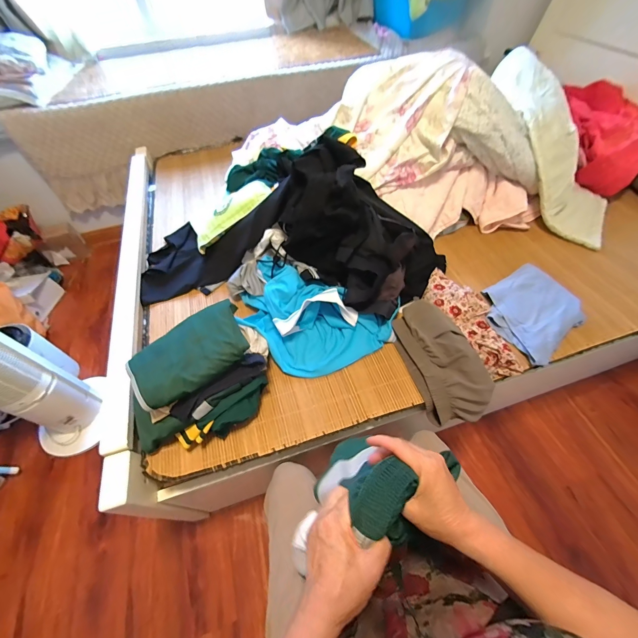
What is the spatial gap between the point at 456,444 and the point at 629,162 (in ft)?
3.81

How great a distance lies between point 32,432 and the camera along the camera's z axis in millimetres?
1105

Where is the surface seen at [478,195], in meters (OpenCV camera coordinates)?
(0.544, -0.419, 1.017)

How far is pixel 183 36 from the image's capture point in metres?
1.59

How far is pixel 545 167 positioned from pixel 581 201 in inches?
9.74

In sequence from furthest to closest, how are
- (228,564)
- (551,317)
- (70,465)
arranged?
(70,465)
(228,564)
(551,317)

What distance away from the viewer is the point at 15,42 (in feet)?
3.82

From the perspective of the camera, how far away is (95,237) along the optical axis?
60.61 inches

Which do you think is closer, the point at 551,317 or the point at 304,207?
the point at 304,207

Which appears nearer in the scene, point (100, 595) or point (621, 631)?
point (621, 631)

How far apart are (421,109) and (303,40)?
113.1 centimetres

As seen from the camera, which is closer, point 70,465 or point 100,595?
point 100,595

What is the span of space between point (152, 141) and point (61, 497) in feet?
4.71

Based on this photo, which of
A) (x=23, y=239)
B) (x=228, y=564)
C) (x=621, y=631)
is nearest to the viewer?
(x=621, y=631)

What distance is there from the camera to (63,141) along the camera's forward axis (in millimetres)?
1214

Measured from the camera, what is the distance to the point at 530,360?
29.70 inches

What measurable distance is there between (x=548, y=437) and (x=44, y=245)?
2275 mm

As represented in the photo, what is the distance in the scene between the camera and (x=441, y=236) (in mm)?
1037

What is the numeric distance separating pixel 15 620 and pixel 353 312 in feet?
4.24

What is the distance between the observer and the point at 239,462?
655mm

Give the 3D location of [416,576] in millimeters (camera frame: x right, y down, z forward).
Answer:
(128, 335, 389)

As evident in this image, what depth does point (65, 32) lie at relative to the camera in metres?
1.41

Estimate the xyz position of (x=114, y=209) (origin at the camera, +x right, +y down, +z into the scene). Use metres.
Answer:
(-1.015, -0.543, 1.483)
